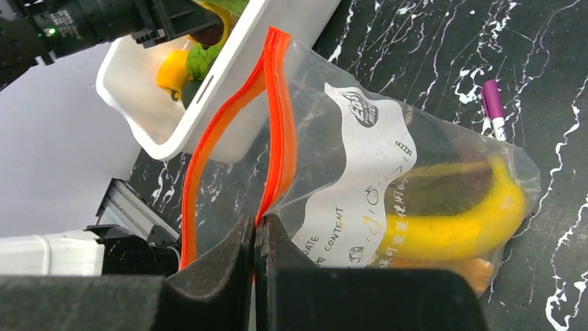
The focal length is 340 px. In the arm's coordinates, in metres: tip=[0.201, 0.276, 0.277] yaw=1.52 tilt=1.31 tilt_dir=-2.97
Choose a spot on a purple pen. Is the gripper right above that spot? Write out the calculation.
Purple pen: pixel (491, 100)
Going straight down, the gripper lands at: (419, 266)
Offset right in the picture ≈ 0.095 m
Offset up in the picture ≈ 0.153 m
Picture right, in the arm's axes = (cos(yaw), sin(yaw)) = (cos(1.52), sin(1.52)) = (0.051, 0.999)
Picture up, in the arm's axes = (-sin(yaw), cos(yaw)) = (-0.999, 0.051)
Move = offset right · picture right + offset up · picture up = 0.095 · (0.051, 0.999) + 0.153 · (-0.999, 0.051) = (-0.148, 0.103) m
New position = tip + move = (0.201, 0.276) + (-0.148, 0.103) = (0.053, 0.379) m
Distance to move = √((-0.148)² + 0.103²) = 0.180 m
Lined up (within 0.02 m)? 0.180 ≥ 0.02, so no
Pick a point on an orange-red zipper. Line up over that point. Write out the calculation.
Orange-red zipper: pixel (279, 108)
Going straight down, the gripper lands at: (419, 266)
Offset right in the picture ≈ 0.018 m, after correcting for the viewing angle (in raw pixels, the point is left of the landing spot)
Offset up in the picture ≈ 0.048 m
Picture right, in the arm's axes = (cos(yaw), sin(yaw)) = (cos(1.52), sin(1.52)) = (0.051, 0.999)
Picture up, in the arm's axes = (-sin(yaw), cos(yaw)) = (-0.999, 0.051)
Move = offset right · picture right + offset up · picture up = 0.018 · (0.051, 0.999) + 0.048 · (-0.999, 0.051) = (-0.047, 0.020) m
New position = tip + move = (0.201, 0.276) + (-0.047, 0.020) = (0.154, 0.296) m
Distance to move = √((-0.047)² + 0.020²) = 0.051 m
Lined up before the move (within 0.02 m)? 0.051 ≥ 0.02, so no
